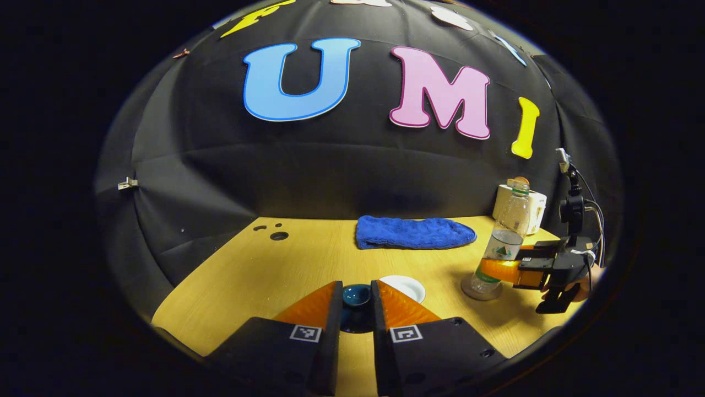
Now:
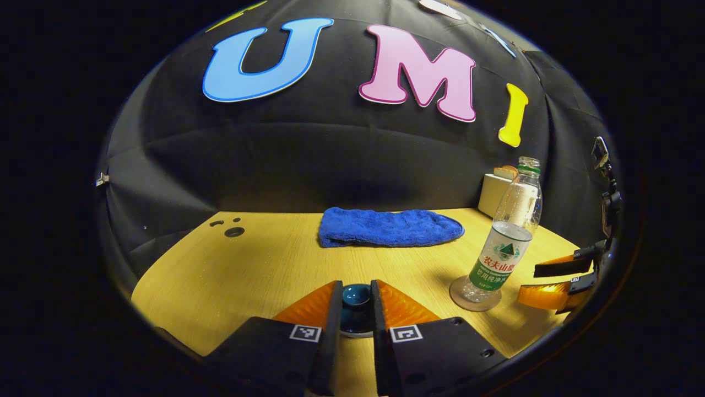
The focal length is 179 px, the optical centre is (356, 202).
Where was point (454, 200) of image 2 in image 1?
[471, 209]
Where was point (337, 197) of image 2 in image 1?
[368, 206]
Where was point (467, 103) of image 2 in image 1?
[482, 121]
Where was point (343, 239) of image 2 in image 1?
[377, 242]
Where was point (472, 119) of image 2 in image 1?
[487, 136]
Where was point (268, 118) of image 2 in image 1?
[310, 138]
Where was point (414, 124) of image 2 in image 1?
[436, 144]
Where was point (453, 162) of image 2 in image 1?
[470, 175]
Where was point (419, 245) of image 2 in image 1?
[438, 248]
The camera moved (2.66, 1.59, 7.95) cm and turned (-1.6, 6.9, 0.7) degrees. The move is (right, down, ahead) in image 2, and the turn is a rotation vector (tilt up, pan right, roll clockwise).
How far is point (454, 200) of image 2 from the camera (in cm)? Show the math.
In image 1: (471, 209)
Lens distortion: too large to triangulate
Estimated depth ≈ 55.9 cm
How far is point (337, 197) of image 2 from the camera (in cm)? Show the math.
In image 1: (368, 206)
Lens distortion: small
Without the rotation = (368, 206) rotated by (1.6, -6.9, -0.7) degrees = (346, 201)
Parallax in x = 346 - 337 = 9 px, too small to triangulate
Estimated depth ≈ 48.7 cm
